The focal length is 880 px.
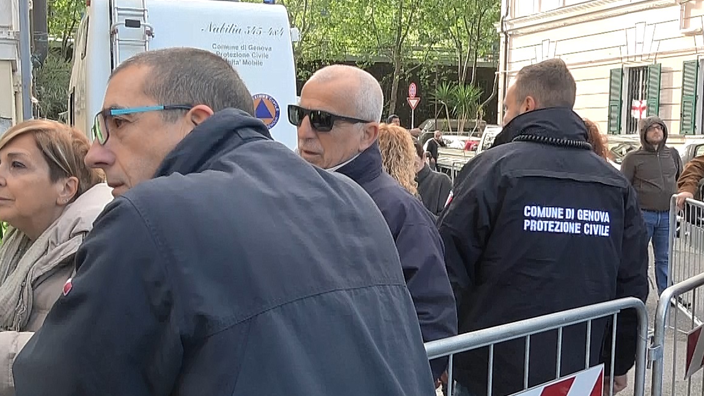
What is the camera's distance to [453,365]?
330cm

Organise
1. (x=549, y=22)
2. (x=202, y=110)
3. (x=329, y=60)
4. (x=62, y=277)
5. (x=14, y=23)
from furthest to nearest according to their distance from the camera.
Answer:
(x=329, y=60) → (x=549, y=22) → (x=14, y=23) → (x=62, y=277) → (x=202, y=110)

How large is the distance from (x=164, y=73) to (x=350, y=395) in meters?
0.71

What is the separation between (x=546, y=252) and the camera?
3.33 metres

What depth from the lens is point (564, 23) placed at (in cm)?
2556

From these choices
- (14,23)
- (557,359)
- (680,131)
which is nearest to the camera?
(557,359)

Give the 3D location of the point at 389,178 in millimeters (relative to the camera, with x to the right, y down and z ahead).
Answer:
(135, -70, 3158)

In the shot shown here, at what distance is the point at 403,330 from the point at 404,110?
4007cm

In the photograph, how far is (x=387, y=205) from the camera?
294 centimetres

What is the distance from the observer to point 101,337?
1.33m

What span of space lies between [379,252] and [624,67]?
899 inches

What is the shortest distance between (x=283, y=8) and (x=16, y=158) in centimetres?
584

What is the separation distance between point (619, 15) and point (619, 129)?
2952 millimetres

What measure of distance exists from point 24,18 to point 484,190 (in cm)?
409

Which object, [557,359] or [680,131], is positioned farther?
[680,131]

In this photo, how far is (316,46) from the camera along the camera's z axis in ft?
128

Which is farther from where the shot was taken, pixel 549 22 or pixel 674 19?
pixel 549 22

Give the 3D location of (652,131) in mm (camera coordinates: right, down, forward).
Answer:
(2904, -638, 8548)

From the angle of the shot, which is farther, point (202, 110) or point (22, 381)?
point (202, 110)

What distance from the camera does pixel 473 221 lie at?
340 cm

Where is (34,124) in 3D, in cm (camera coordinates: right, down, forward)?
(-97, -22, 270)

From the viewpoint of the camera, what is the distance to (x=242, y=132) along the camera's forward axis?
1561mm

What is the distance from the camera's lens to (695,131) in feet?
66.8
